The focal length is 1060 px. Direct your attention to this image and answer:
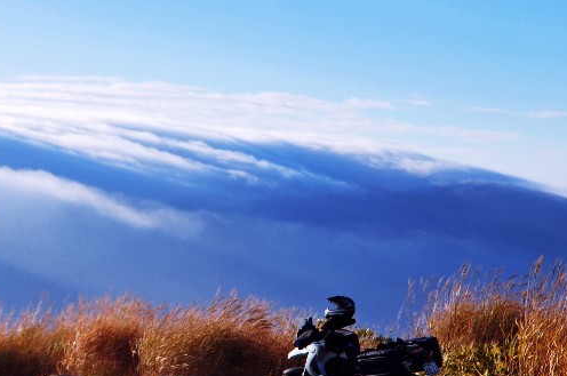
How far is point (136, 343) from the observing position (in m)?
19.0

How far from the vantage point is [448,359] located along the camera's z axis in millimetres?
15555

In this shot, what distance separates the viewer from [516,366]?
591 inches

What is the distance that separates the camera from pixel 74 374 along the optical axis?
1918 centimetres

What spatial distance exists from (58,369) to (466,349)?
8.01 meters

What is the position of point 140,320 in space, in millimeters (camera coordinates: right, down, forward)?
(-2715, 2510, 19970)

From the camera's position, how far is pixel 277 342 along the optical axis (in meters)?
19.1

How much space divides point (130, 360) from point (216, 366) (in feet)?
6.94

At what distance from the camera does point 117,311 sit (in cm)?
2028

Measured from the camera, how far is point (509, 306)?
17574mm

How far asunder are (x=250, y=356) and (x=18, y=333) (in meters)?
5.14

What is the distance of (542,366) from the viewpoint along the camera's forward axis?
47.6 ft

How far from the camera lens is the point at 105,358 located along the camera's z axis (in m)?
19.4

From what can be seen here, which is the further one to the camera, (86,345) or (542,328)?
(86,345)

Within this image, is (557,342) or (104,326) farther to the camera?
(104,326)

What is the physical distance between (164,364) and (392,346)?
5.78 metres

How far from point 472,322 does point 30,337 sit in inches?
346

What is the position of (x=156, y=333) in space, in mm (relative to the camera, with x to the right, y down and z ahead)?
(-2286, 2604, 18938)

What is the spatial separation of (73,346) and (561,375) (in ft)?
30.5

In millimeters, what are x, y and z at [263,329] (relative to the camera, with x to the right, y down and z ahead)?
(-364, 2569, 19203)
